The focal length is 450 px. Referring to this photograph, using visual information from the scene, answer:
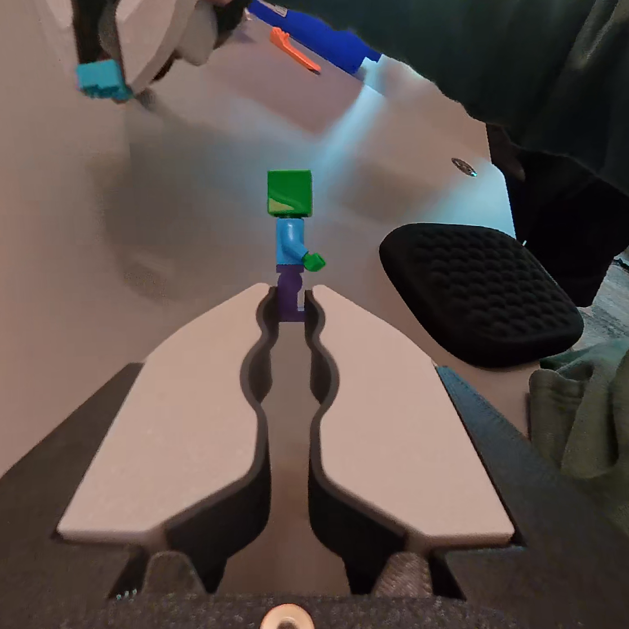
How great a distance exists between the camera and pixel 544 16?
0.926 ft

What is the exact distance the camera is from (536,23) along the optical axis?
28.5 cm

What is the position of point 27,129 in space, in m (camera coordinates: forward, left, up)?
(0.249, 0.161, 0.103)

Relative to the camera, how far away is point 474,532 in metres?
0.064

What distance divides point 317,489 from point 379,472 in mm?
10

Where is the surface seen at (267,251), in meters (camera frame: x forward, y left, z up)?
(0.278, 0.030, 0.038)

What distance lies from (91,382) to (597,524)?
167 millimetres

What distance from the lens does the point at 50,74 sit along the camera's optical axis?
29.3cm

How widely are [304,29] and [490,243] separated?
38.1 centimetres

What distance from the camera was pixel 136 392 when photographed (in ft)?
0.278

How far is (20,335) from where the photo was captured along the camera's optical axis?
17.2 centimetres

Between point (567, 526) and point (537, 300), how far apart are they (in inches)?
12.80

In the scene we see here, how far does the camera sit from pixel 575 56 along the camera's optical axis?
11.52 inches

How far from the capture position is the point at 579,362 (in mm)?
308
